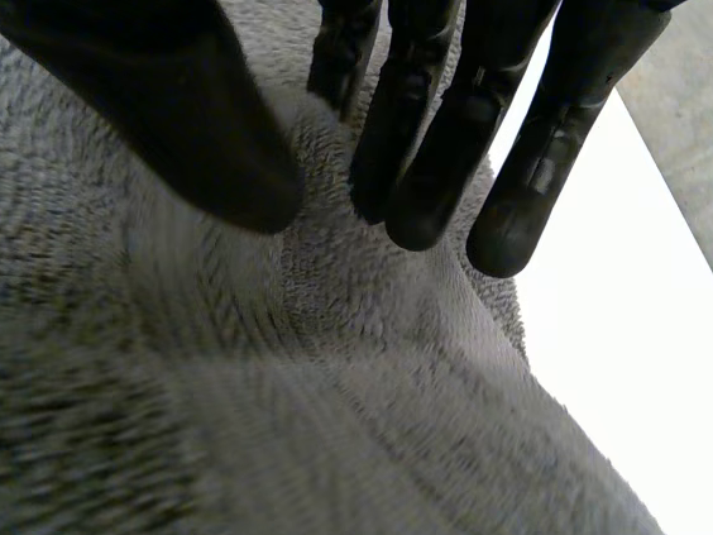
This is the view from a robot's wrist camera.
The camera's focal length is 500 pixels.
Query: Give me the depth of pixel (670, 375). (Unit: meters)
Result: Its depth is about 0.301 meters.
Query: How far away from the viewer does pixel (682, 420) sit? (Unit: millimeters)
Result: Roughly 286 millimeters from the viewpoint.
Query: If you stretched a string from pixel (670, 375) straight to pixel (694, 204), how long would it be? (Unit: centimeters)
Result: Approximately 26.3 centimeters.
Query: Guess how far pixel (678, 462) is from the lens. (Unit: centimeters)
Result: I'd estimate 26.5 centimeters.
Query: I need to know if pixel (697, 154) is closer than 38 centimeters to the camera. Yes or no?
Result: no
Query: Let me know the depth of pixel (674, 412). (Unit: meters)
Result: The camera is 0.282 meters from pixel (674, 412).
